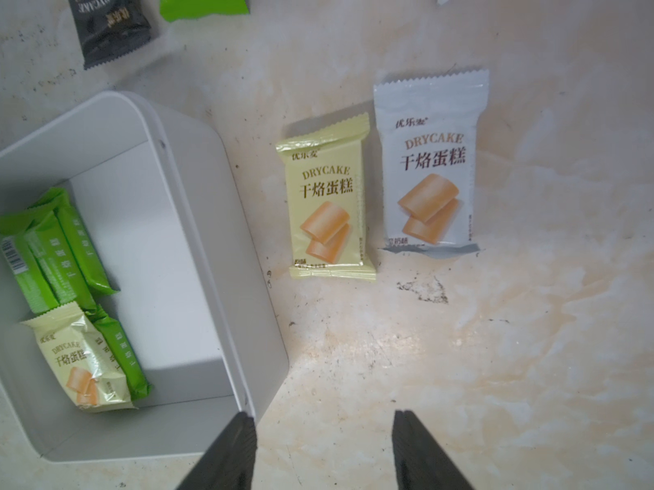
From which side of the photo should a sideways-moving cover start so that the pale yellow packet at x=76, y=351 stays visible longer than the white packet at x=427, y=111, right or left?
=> right
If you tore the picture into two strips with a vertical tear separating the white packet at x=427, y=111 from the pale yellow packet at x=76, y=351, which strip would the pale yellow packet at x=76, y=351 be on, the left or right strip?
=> left
